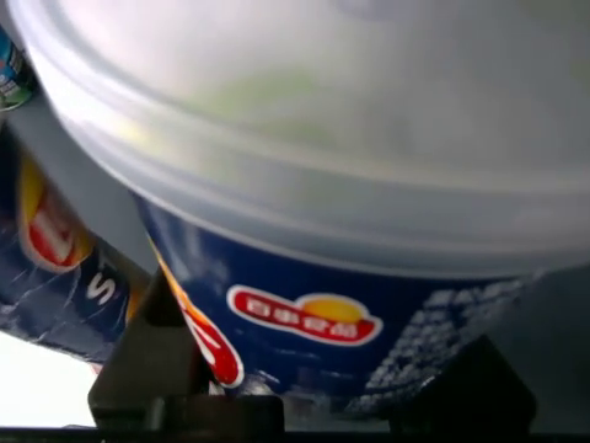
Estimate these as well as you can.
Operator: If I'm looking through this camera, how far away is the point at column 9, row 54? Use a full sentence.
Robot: From where the picture was taken, the point at column 9, row 54 is about 35.4 cm away.
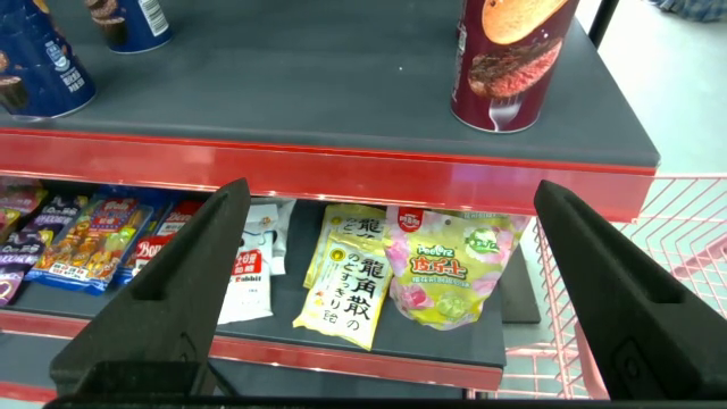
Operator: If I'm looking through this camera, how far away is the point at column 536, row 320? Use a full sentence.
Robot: From where the picture was taken, the point at column 536, row 320 is about 103.9 cm away.
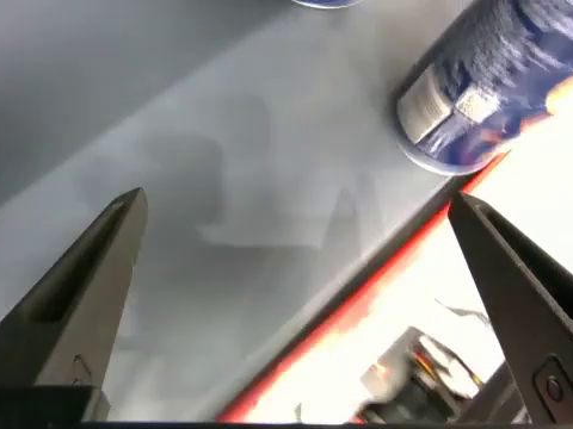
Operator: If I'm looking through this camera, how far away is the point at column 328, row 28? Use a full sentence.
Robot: From where the picture was taken, the point at column 328, row 28 is about 23.9 cm away.
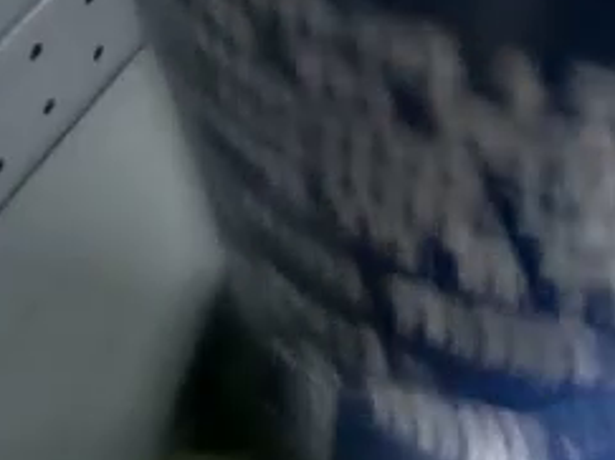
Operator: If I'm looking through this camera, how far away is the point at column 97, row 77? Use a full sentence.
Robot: From where the picture was taken, the point at column 97, row 77 is about 27.1 cm away.
